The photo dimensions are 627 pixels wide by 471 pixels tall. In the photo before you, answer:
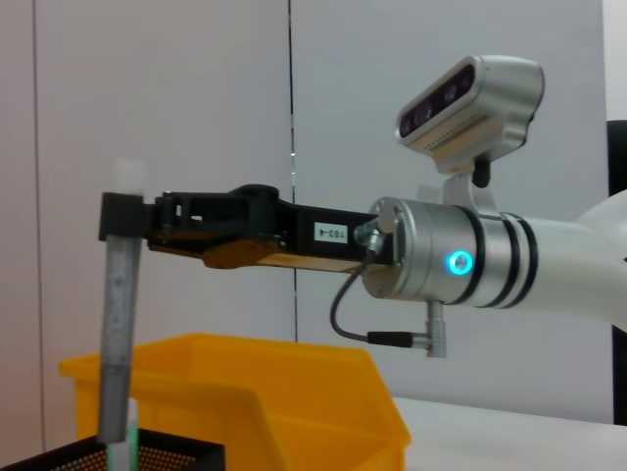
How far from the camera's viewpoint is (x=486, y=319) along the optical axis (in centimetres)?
73.5

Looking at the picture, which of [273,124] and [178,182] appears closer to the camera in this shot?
[178,182]

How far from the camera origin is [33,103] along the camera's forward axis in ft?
1.656

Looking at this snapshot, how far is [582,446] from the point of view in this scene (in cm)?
58.4

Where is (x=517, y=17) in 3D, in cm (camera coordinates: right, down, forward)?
(25.0, -26.2, 71.5)

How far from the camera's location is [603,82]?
0.677 m

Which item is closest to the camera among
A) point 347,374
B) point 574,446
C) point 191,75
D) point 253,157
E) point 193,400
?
point 193,400

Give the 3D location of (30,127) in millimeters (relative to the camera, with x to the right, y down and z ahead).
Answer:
(-230, -93, 503)

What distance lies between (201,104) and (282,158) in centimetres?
17.4

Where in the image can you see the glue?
(116, 325)

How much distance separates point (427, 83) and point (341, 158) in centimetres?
14.7

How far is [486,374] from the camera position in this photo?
73.7 cm

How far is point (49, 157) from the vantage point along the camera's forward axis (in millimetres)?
517

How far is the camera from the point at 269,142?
0.804 meters

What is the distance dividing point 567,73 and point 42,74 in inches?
21.88

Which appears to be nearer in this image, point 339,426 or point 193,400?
point 193,400

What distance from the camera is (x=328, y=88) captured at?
2.694 ft

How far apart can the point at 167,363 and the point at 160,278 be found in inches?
5.35

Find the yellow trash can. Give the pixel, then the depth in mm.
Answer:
(246, 393), 342 mm
